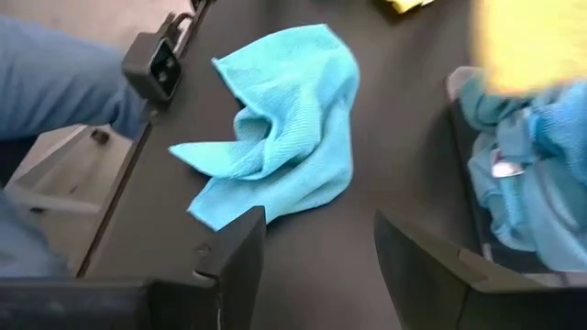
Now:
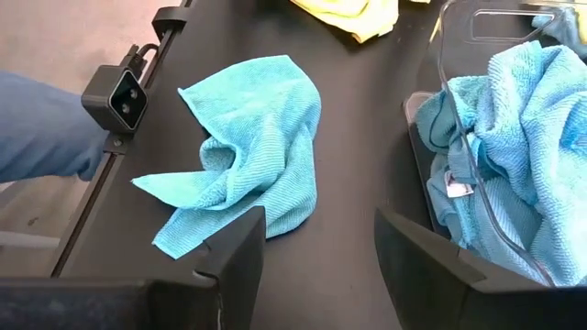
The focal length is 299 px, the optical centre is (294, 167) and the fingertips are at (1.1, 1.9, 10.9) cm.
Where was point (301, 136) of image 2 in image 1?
[337, 108]
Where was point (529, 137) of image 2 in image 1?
out of view
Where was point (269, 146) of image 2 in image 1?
[305, 117]
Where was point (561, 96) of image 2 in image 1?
out of view
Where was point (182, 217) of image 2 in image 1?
[217, 186]
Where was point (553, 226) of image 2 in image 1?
out of view
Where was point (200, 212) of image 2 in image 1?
[235, 181]
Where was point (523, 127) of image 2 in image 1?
out of view
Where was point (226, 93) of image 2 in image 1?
[261, 63]
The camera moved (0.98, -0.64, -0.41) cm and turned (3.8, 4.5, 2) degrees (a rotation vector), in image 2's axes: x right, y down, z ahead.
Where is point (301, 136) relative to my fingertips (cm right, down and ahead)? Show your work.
Match in image 1: (337, 108)
Lens distortion: small, but there's too little parallax to triangulate reliably
Estimated depth ≈ 27.0 cm
Right of the camera = (x − centre x) × depth / focal length = (301 − 294) × 27.0 / 299 = 0.6 cm
Down from the camera = (y − centre y) × depth / focal length = (136 − 167) × 27.0 / 299 = -2.8 cm
From the fingertips = (right, down, depth) − fingertips = (0.6, -2.8, 27.0) − (1.1, 1.9, 10.9) = (-0.5, -4.7, 16.1) cm
Is that point where the fingertips would close? no
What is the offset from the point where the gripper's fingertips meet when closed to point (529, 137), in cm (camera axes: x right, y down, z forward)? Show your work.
Match in image 1: out of view, so can't triangulate
Estimated depth ≈ 19.7 cm
Right of the camera ≈ 15.7 cm
Down from the camera ≈ -2.0 cm
From the fingertips = (right, down, depth) − fingertips = (15.7, -2.0, 19.7) − (1.1, 1.9, 10.9) = (14.6, -3.9, 8.8) cm
Is that point where the fingertips would close? no
